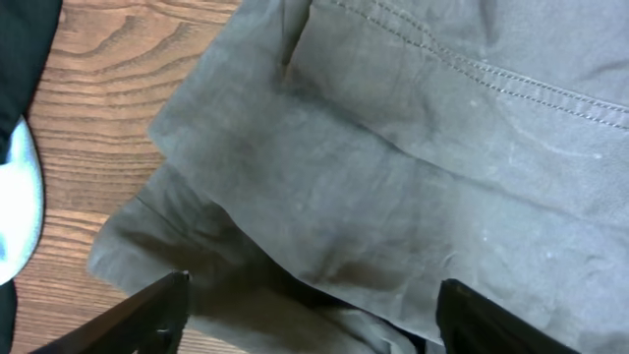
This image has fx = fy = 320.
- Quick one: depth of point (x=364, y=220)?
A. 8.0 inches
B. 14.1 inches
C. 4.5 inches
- A. 8.0 inches
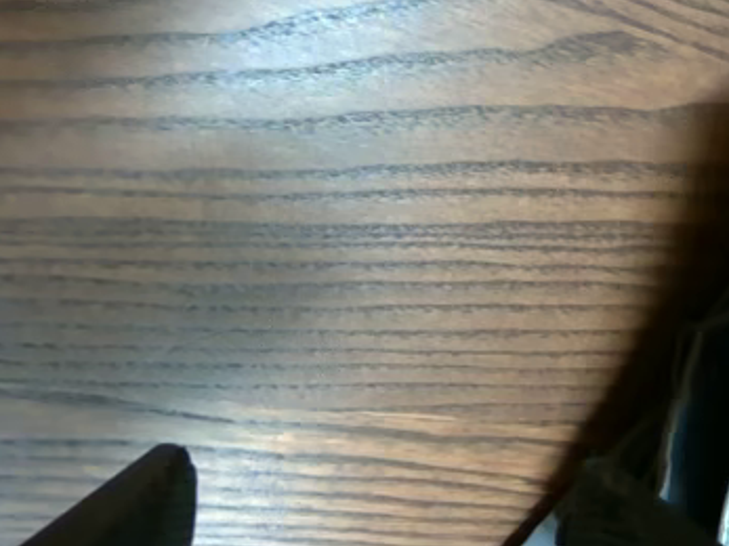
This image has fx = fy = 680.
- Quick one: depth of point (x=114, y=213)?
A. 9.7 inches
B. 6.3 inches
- B. 6.3 inches
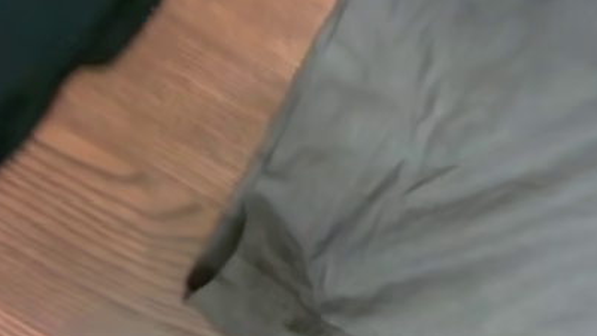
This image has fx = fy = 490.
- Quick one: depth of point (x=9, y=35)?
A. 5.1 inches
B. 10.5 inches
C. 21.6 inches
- B. 10.5 inches
